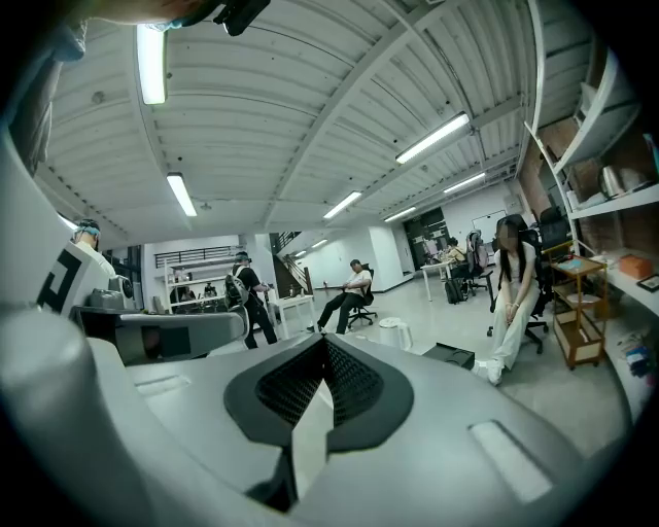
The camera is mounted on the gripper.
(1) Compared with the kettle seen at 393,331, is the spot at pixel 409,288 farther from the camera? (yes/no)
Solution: yes
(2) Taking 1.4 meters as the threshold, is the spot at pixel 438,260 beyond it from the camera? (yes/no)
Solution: yes
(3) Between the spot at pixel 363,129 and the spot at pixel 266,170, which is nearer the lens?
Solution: the spot at pixel 363,129
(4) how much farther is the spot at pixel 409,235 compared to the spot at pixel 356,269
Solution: 2.49 meters
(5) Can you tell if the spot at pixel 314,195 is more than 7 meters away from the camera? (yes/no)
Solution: no
